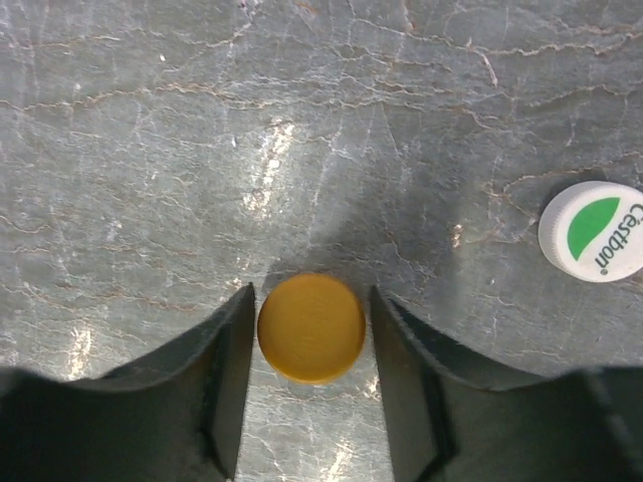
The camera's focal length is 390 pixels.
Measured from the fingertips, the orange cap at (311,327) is 1.4 centimeters away.
